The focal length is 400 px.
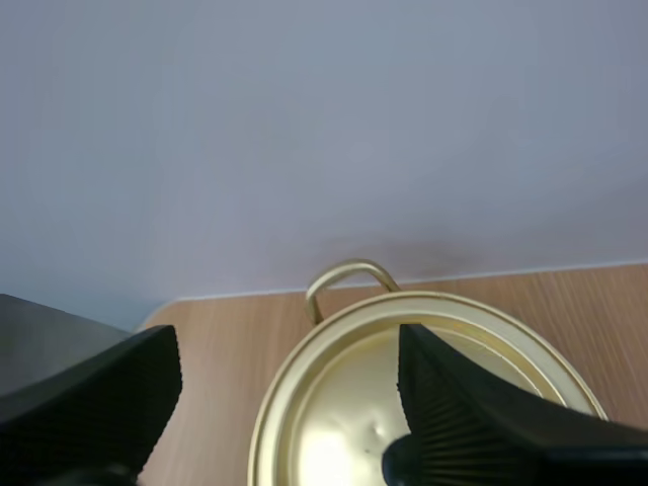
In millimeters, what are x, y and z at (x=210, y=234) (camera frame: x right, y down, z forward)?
(-76, -5, 249)

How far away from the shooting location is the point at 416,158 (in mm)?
173

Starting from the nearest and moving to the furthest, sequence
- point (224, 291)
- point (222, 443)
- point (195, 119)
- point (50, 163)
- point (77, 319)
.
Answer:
1. point (195, 119)
2. point (50, 163)
3. point (222, 443)
4. point (224, 291)
5. point (77, 319)

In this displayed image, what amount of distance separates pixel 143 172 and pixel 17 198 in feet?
0.28

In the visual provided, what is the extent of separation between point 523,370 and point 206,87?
0.615 feet

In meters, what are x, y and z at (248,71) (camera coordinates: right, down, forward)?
(-0.028, -0.059, 0.135)

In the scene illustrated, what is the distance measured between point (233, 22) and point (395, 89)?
0.06m

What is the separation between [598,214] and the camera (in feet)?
0.69

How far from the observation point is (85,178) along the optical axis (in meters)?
0.20

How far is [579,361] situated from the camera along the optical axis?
0.799ft

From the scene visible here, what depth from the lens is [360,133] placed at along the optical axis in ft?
0.52

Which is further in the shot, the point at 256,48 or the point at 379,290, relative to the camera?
the point at 379,290

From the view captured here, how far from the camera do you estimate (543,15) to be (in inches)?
4.44

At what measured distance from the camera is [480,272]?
288mm

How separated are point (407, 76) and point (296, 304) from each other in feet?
0.77

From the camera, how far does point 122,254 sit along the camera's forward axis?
0.28m

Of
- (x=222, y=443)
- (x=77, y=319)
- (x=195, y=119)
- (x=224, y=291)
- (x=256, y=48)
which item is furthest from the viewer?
(x=77, y=319)

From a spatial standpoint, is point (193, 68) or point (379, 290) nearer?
point (193, 68)

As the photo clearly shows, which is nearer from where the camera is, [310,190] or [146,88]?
[146,88]

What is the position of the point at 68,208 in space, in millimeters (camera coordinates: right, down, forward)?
(-150, -19, 222)

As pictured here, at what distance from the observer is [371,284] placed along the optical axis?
1.039 ft

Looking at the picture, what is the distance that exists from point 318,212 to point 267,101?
0.08m

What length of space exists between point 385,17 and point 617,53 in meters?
0.07
